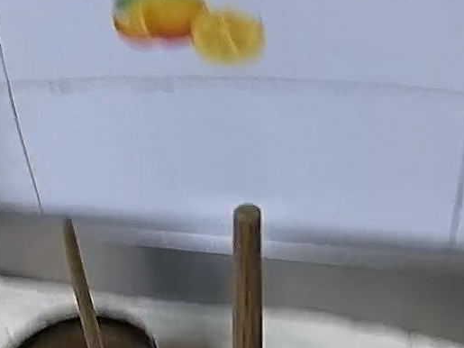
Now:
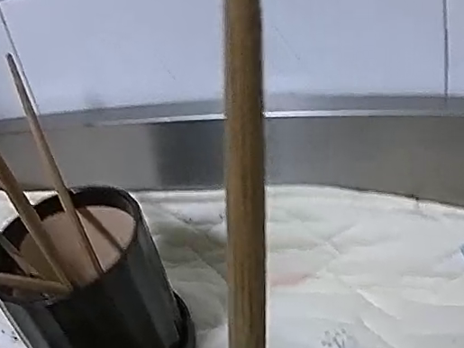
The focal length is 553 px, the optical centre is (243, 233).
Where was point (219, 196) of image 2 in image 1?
[217, 309]
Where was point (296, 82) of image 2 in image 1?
[308, 217]
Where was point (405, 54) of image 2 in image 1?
[419, 202]
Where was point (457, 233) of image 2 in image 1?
out of view
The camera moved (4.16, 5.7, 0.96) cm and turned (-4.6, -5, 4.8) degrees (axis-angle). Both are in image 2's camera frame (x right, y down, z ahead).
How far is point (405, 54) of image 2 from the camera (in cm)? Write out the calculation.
Same point in image 1: (419, 202)
Lens distortion: too large to triangulate
Depth by eye ≈ 34.1 cm
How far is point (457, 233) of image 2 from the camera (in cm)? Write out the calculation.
Same point in image 1: out of view, so can't triangulate
Depth by eye ≈ 35.8 cm
